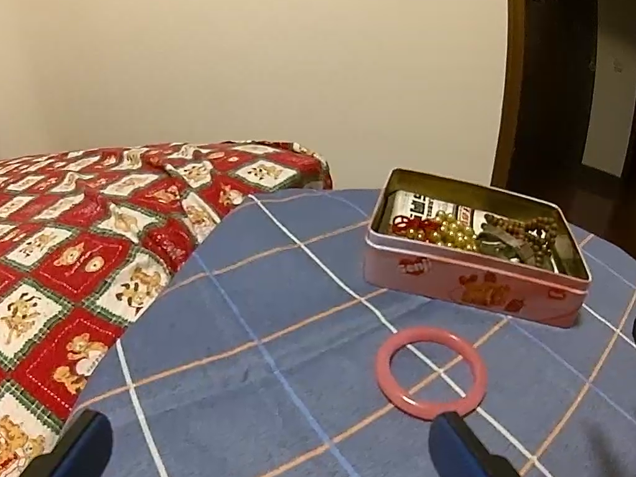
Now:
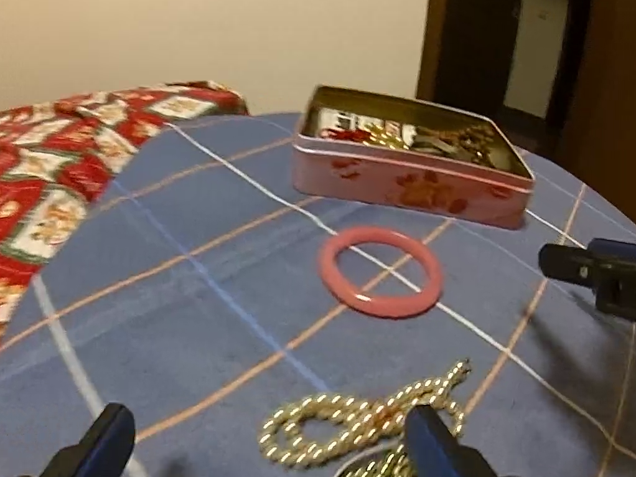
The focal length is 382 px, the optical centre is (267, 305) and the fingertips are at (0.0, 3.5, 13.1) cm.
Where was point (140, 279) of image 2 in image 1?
[212, 361]
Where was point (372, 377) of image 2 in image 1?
out of view
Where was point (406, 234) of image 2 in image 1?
[459, 336]
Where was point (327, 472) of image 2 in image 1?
out of view
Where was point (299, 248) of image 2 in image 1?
[359, 344]
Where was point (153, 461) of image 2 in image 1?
out of view
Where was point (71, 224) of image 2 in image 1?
[153, 290]
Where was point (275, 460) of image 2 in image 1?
out of view
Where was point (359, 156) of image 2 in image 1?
[425, 255]
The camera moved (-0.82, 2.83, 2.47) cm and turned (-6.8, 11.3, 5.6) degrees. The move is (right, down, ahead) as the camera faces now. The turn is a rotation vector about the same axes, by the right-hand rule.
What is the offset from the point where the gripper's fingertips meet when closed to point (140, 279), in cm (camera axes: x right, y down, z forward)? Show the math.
Match in image 1: (212, 361)
Lens distortion: small
Corrected for the turn = (212, 361) rotated by (6.8, -11.3, -5.6) degrees = (137, 326)
Shift in y = 326 - 279 = 47 px
Pixels from centre = 326 - 305 = 21 px
Depth = (focal length · move down - pixels from centre · move ahead) / shift = (382 · 2.83 - 21 · 2.47) / 47 = (1081.06 - 51.87) / 47 = 1029.19 / 47 = 21.9 cm
Right of the camera ≈ -7.6 cm
Down from the camera ≈ -1.5 cm
From the fingertips = (right, down, depth) - fingertips = (-7.6, -1.5, 21.9) - (0.0, 3.5, 13.1) = (-7.6, -5.0, 8.8) cm
Would closing now pinch that exact spot? no
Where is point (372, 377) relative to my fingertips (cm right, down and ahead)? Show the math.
Match in image 1: out of view, so can't triangulate
Depth by eye ≈ 17.8 cm
Right of the camera ≈ 5.1 cm
Down from the camera ≈ 3.5 cm
From the fingertips = (right, down, depth) - fingertips = (5.1, 3.5, 17.8) - (0.0, 3.5, 13.1) = (5.1, 0.0, 4.7) cm
Would closing now pinch that exact spot? no
